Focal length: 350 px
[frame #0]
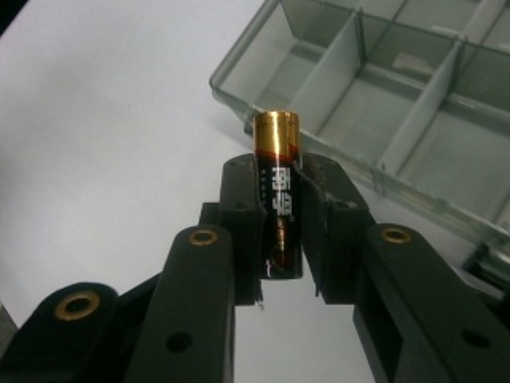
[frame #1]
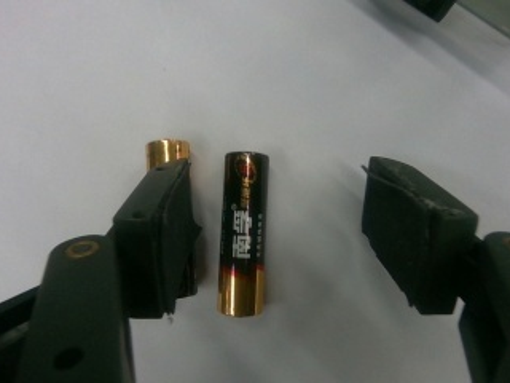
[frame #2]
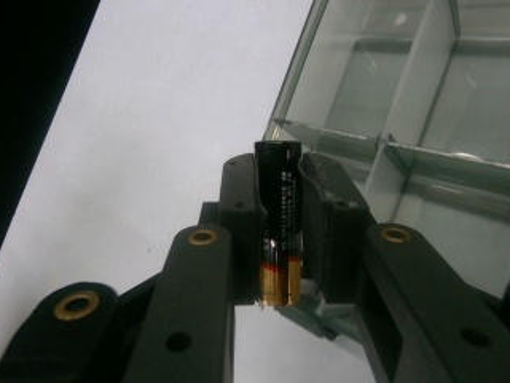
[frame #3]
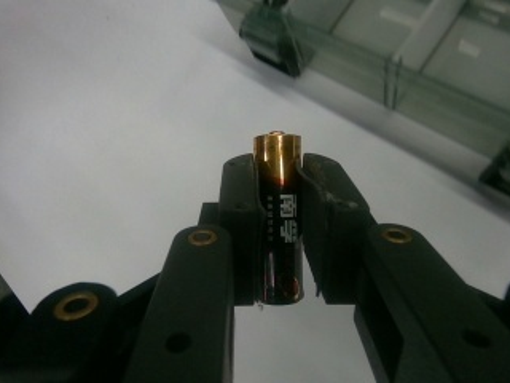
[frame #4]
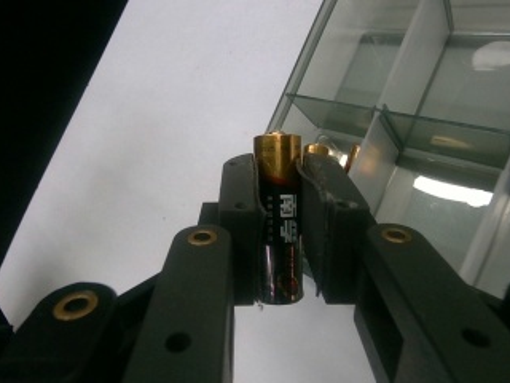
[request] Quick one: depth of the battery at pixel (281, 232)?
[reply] About 9.4 cm from the camera.
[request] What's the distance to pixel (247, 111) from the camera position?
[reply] I'd say 23.7 cm.
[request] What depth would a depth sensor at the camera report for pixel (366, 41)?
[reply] It's roughly 19.9 cm from the lens.
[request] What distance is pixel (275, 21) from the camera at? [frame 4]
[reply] 24.6 cm, roughly.
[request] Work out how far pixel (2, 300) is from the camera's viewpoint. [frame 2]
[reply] It's 32.8 cm away.
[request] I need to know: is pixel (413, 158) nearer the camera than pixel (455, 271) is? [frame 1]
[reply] No
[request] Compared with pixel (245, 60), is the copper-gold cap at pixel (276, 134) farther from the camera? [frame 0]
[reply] No
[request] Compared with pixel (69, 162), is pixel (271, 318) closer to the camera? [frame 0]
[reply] Yes
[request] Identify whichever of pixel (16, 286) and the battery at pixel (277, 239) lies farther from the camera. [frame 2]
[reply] The more distant is pixel (16, 286).
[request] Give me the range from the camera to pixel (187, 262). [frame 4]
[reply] Roughly 6.5 cm.
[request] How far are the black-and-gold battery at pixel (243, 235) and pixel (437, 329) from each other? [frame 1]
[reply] About 6.7 cm.
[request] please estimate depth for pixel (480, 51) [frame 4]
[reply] The camera is 16.2 cm from pixel (480, 51).
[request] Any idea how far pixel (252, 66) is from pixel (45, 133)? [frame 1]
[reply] About 8.0 cm apart.
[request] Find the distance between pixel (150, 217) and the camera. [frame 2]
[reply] Around 23.8 cm.
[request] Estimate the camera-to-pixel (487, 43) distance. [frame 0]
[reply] Around 17.6 cm.
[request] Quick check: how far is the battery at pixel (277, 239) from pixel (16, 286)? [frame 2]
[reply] My estimate is 33.2 cm.
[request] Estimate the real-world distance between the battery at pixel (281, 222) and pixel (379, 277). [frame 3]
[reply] 3.4 cm or so.
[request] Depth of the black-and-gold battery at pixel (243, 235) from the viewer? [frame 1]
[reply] The depth is 10.3 cm.
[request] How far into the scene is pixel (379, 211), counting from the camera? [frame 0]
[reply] Roughly 17.0 cm from the viewpoint.
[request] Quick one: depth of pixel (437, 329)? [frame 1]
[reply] About 10.7 cm.
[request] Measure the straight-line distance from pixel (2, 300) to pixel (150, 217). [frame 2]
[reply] My estimate is 21.2 cm.
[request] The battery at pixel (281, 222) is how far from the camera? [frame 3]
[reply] Around 9.6 cm.
